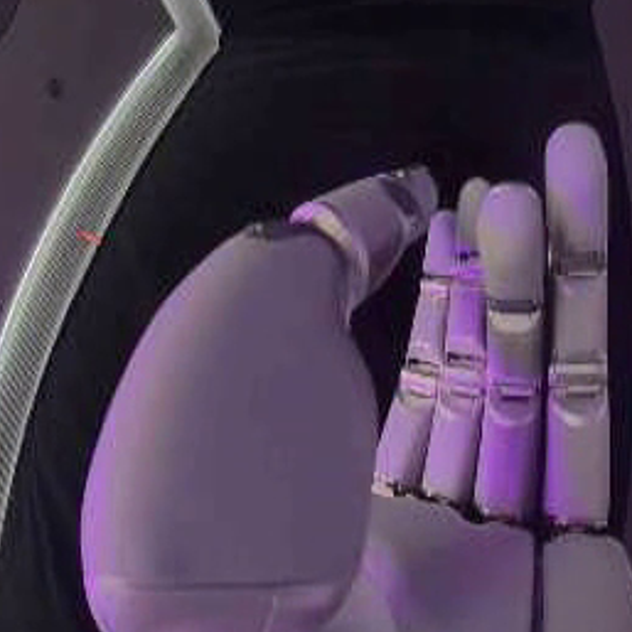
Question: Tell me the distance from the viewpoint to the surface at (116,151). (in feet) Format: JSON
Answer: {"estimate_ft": 4.1}

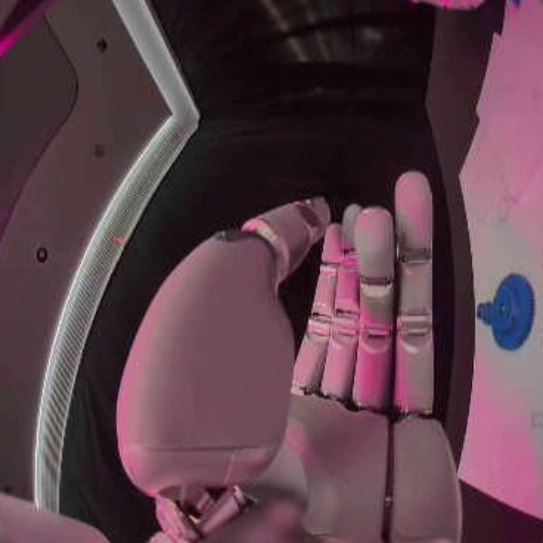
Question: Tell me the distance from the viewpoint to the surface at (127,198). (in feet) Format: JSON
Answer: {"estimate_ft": 3.8}

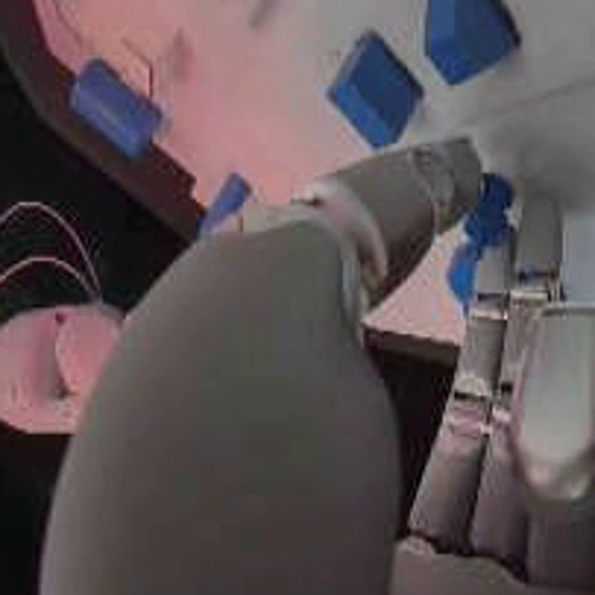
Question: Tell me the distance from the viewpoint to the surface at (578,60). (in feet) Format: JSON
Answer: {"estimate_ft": 0.2}

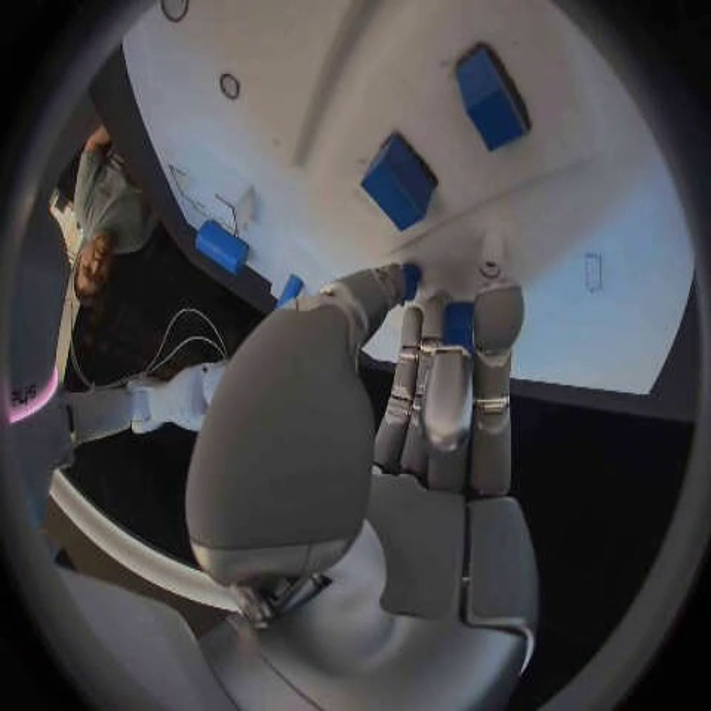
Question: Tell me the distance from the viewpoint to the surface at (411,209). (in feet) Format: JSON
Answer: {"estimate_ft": 0.2}

